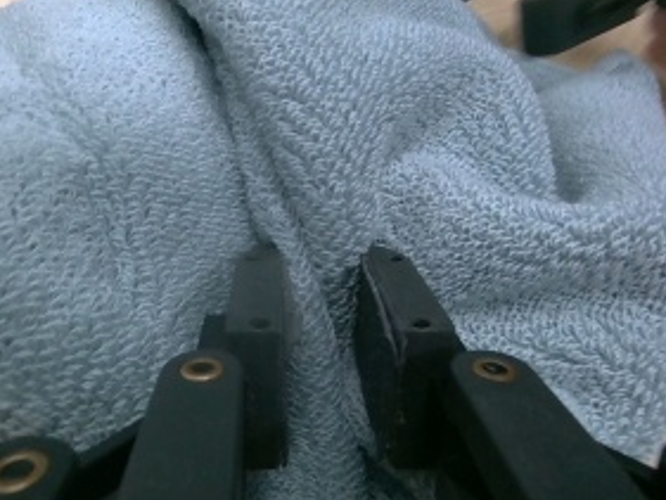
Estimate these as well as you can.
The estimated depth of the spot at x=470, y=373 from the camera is 7 cm.
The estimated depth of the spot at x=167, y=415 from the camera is 6 cm.
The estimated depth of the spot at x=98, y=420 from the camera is 8 cm.
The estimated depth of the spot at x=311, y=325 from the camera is 9 cm.
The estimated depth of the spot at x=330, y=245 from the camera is 10 cm.
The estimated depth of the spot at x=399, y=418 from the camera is 8 cm.
